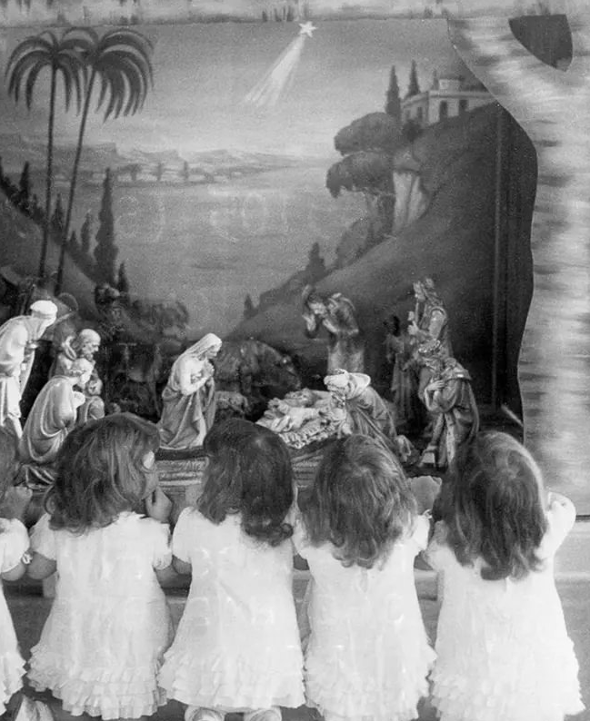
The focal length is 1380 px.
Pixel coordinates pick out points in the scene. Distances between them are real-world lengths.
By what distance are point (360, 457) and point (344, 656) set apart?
0.59 meters

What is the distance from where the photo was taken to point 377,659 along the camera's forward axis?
4.03 metres

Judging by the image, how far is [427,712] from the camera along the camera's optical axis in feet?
15.2

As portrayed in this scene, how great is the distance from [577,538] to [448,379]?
0.87 meters

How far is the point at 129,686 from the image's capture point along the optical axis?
4066mm

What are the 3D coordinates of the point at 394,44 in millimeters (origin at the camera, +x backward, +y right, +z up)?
(-6125, 437, 1396)

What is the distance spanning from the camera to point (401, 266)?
20.7ft

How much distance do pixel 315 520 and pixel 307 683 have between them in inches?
19.5

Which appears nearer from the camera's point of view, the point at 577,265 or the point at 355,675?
the point at 355,675

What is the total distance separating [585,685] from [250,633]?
1.55 m

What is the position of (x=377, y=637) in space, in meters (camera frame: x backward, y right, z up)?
(-4.04, 0.24, -0.80)

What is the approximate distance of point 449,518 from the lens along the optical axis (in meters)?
4.09

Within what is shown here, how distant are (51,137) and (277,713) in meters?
3.06

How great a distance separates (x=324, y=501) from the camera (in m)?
4.00

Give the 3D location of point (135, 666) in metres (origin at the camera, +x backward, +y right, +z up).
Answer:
(-4.08, -0.47, -0.90)

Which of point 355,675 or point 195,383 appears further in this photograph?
point 195,383

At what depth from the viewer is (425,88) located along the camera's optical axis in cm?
617

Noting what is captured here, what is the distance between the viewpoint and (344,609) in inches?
159

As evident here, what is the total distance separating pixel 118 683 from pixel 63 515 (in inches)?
20.4

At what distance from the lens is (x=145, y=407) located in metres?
6.28

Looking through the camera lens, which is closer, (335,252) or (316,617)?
(316,617)
